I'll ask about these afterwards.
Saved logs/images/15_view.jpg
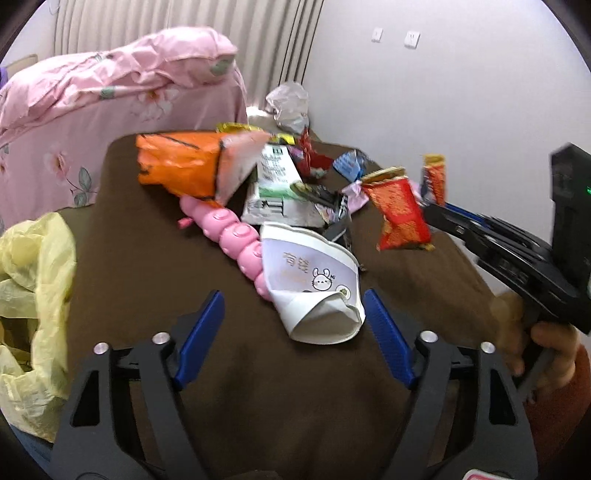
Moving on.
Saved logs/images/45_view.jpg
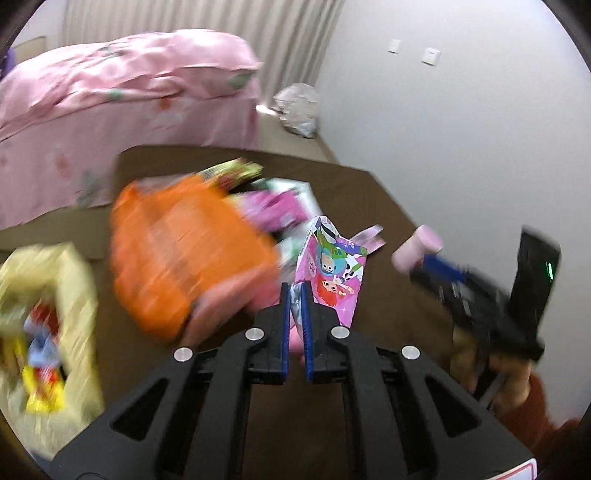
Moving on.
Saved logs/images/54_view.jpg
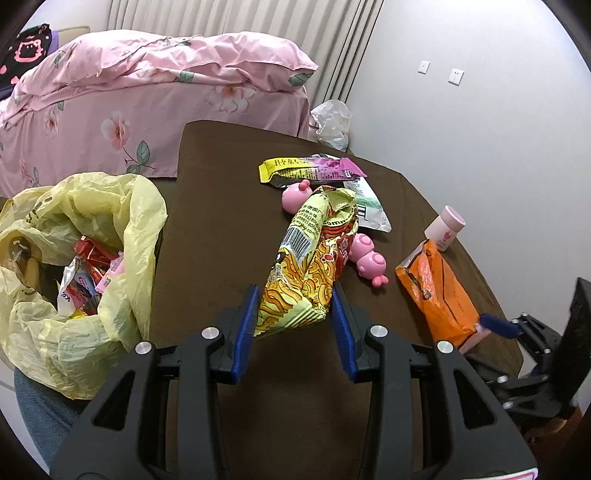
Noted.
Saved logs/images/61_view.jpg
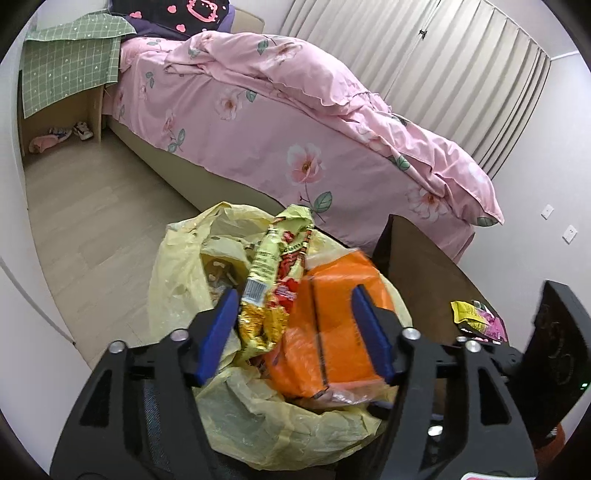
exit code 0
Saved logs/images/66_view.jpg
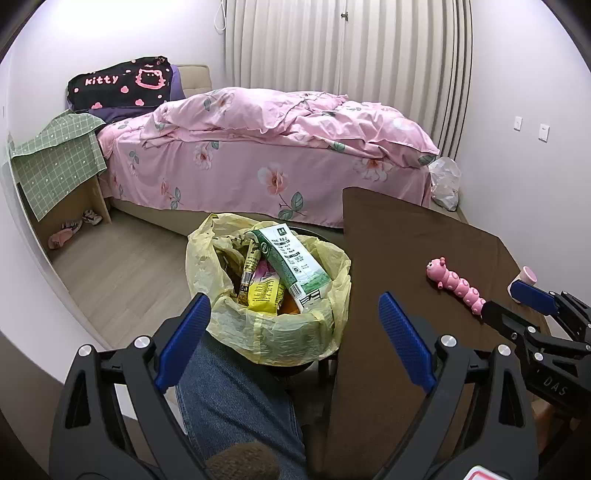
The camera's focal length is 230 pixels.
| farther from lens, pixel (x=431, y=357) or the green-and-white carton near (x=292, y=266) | The green-and-white carton near (x=292, y=266) |
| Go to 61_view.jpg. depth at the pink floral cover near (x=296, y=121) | 51.9 cm |
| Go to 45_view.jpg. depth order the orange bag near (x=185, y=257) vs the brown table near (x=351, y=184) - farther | The brown table |
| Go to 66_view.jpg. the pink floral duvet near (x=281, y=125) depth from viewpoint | 61.4 cm |
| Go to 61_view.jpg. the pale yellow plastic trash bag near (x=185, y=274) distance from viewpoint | 14.5 cm |
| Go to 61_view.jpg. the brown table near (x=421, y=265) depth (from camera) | 32.4 cm |
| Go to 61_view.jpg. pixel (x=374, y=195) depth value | 51.7 cm |
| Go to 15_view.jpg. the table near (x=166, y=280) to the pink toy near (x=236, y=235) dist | 6.8 cm |
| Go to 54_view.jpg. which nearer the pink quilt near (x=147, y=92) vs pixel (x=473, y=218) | The pink quilt near (x=147, y=92) |
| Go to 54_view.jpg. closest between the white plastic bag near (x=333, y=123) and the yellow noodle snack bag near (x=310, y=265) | The yellow noodle snack bag |
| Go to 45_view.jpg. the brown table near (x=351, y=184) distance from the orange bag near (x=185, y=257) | 38.4 cm |
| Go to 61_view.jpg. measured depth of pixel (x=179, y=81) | 60.1 cm |
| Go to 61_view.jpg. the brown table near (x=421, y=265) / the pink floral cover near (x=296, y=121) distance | 43.6 cm |
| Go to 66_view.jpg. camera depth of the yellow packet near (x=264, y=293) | 32.4 cm |
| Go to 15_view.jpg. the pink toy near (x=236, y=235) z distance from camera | 18.1 cm |
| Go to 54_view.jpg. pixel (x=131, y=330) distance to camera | 12.5 cm |
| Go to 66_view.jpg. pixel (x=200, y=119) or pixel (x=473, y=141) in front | Pixel (x=200, y=119) |
